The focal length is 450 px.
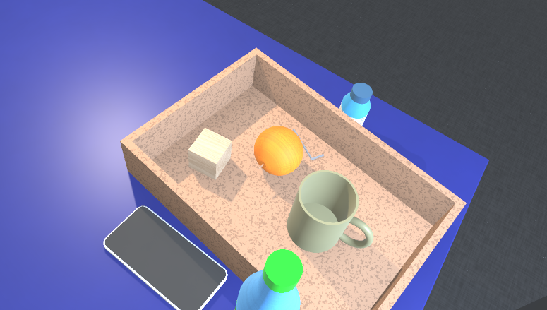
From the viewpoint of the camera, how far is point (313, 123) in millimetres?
706

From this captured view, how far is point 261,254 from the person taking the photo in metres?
0.598

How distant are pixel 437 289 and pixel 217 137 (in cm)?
97.3

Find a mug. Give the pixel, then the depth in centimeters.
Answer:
(327,206), 64.2 centimeters

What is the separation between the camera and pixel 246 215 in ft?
2.056

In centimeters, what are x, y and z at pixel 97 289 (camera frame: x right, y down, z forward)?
(-21.5, 16.4, 54.9)

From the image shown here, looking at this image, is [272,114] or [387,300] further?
[272,114]

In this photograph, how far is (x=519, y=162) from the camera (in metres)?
1.621

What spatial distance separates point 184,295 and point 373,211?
0.947 feet

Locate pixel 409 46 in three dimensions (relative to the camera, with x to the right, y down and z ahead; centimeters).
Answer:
(56.6, -45.4, 188.6)

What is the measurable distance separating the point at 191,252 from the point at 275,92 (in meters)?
0.288

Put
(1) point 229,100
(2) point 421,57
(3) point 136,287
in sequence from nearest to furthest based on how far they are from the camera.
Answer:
(3) point 136,287 → (1) point 229,100 → (2) point 421,57

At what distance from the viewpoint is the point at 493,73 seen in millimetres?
1862

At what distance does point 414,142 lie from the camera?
0.741 metres

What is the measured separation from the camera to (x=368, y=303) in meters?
0.582

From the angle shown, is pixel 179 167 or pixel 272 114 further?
pixel 272 114

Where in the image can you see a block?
(209, 153)

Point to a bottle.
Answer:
(272, 289)

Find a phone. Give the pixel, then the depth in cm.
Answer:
[166,261], 57.1 cm

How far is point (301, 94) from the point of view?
68.2 centimetres

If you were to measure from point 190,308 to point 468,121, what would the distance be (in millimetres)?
1455
